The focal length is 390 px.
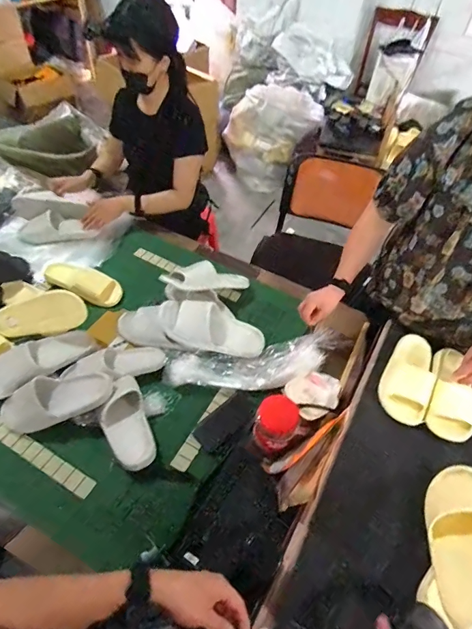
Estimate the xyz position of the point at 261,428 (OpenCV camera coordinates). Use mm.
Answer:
(57, 253, 857)

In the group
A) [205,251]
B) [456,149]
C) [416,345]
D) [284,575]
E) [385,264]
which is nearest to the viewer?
[284,575]

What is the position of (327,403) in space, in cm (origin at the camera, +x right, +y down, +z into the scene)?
(21.7, 21.3, 92.0)

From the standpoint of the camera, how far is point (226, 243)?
2.647m

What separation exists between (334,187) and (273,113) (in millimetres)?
666

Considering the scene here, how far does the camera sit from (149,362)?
3.254 ft

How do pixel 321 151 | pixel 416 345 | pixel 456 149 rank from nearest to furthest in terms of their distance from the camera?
pixel 456 149, pixel 416 345, pixel 321 151

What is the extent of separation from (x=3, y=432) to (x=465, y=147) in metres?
1.145

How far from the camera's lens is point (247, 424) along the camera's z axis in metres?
0.911

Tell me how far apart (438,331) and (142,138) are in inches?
45.01

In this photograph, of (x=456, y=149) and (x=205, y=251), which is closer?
(x=456, y=149)

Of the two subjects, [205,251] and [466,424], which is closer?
[466,424]

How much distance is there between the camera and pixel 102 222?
1.273 m

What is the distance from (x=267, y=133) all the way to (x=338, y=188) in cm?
66.8

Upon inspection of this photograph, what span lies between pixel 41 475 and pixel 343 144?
95.77 inches

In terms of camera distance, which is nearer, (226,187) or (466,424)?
(466,424)

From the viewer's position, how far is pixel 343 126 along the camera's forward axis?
8.093ft

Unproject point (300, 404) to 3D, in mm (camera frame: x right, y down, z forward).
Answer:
(150, 209, 897)

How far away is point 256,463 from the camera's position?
857 millimetres

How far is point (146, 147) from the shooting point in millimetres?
1389

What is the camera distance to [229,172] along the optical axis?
8.502 feet

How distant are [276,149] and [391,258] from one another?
177.7 centimetres

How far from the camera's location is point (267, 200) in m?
2.522
